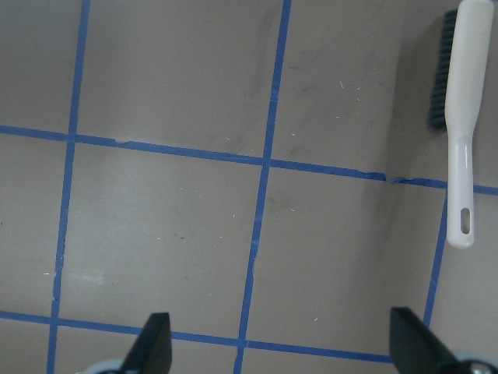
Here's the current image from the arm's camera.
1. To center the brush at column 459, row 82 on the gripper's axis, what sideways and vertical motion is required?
right by 216 millimeters, up by 149 millimeters
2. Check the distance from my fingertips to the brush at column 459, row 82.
366 millimeters
